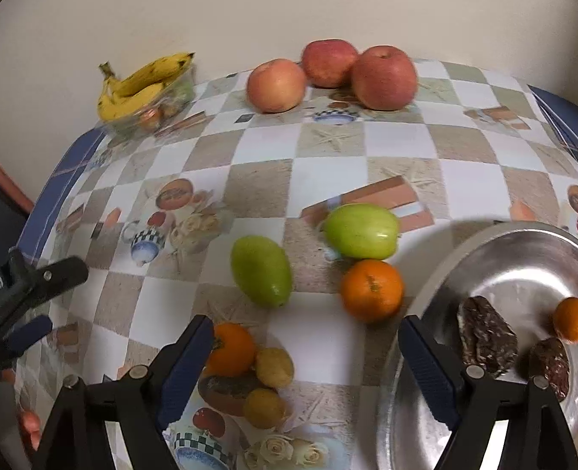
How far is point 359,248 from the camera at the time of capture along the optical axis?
16.1 centimetres

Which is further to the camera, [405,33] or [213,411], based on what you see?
[405,33]

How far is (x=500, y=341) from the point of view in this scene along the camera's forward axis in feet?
0.35

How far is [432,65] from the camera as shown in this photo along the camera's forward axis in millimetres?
295

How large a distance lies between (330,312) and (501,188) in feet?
0.62

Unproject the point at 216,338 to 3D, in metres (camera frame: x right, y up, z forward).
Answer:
(-0.046, -0.064, 0.150)

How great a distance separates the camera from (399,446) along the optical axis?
10.0 centimetres

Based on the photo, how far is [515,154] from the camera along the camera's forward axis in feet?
0.61

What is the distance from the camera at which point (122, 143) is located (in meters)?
0.40

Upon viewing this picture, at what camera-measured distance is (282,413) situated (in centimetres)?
13.4

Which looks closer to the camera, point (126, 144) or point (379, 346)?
point (379, 346)

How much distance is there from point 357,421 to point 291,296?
100mm

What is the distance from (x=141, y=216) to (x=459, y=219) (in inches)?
12.67

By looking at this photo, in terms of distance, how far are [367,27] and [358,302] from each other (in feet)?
1.32

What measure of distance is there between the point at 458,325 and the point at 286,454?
0.14 meters

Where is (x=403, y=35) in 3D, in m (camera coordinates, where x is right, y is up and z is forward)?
(0.172, 0.317, 0.293)

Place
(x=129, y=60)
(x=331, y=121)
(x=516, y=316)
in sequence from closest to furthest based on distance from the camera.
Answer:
(x=516, y=316) < (x=331, y=121) < (x=129, y=60)

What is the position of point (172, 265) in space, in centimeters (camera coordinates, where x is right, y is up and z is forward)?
(-10.8, -2.7, 22.5)

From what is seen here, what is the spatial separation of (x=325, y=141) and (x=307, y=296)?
15.4cm

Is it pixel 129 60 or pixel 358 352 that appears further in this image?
pixel 129 60

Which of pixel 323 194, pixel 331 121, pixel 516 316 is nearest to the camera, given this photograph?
pixel 516 316

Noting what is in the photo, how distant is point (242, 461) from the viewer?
0.13 m

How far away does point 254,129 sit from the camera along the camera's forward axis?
0.29m
